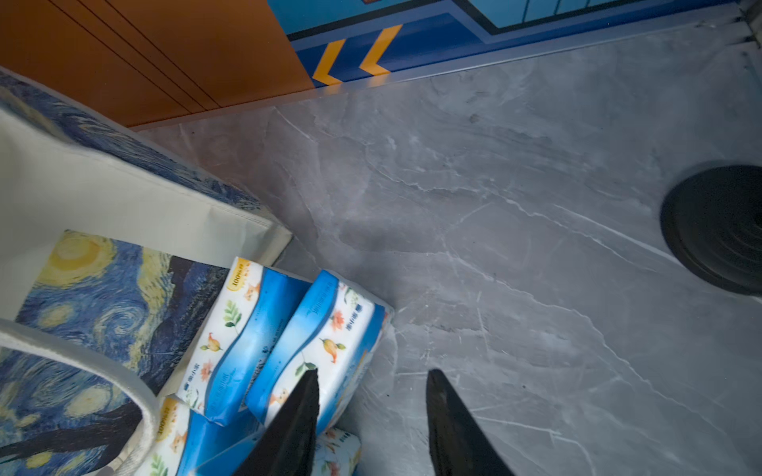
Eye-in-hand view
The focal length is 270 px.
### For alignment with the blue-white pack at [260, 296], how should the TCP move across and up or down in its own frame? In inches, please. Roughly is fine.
4 in to the left; 3 in down.

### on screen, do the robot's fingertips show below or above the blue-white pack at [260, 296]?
Below.

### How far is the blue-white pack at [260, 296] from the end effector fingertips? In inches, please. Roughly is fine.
~8 in.

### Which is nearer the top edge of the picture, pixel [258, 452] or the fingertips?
The fingertips.

